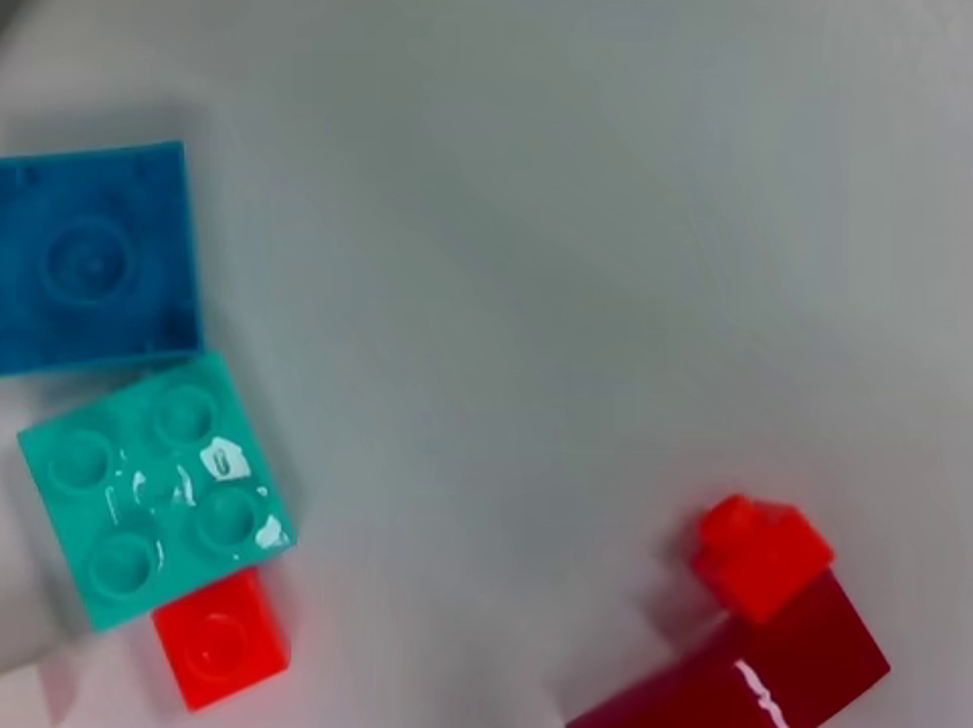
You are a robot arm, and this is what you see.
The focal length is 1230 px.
Q: With image x growing to the right, if the target is the dark red block at [735, 678] and the gripper is at the blue block at [83, 257], is the error (target x minus gripper x) positive or negative?
A: Positive.
Q: For a vector drawn from the tiny red block at [221, 635] to the small red block at [761, 555] in image coordinates, does its horizontal component point left or right?
A: Right.
Q: Would the teal block at [152, 486] survive a crop that discards the right half of the image?
A: Yes.
Q: To slip past the tiny red block at [221, 635] without contact, should the gripper travel along the left or right part of the frame?
A: Right.
Q: Suppose the right side of the image were blacked out. Would the blue block at [83, 257] be hidden?
A: No.
Q: Suppose a toss meant for the teal block at [152, 486] hit the dark red block at [735, 678] instead. Did it go wide to the right or left of the target, as seen by the camera?
A: Right.
